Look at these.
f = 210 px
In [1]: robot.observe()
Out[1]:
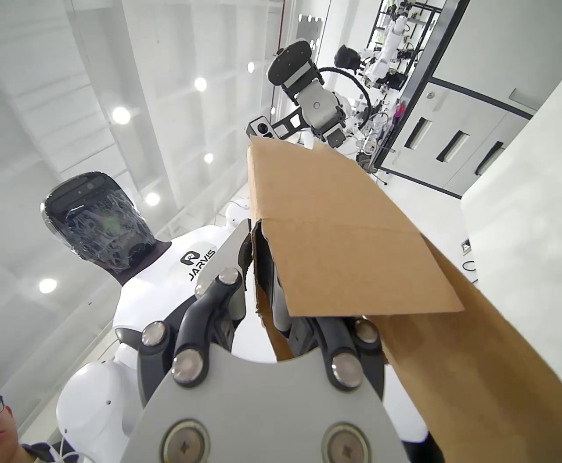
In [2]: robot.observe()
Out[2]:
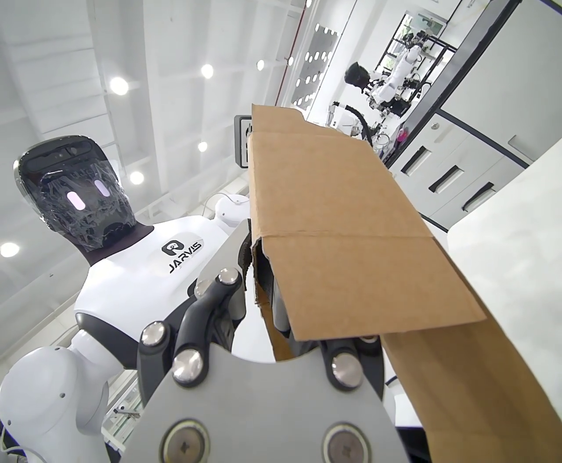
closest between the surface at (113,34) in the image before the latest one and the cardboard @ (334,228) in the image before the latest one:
the cardboard @ (334,228) in the image before the latest one
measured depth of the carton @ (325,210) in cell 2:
0.10 meters
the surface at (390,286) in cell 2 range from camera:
0.08 meters
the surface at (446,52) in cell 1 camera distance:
0.55 meters
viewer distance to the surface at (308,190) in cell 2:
0.10 meters
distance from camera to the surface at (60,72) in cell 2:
2.32 meters
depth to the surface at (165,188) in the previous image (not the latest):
4.41 meters
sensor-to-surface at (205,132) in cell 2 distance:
4.98 meters
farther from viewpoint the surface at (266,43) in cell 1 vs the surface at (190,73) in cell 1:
the surface at (266,43) in cell 1
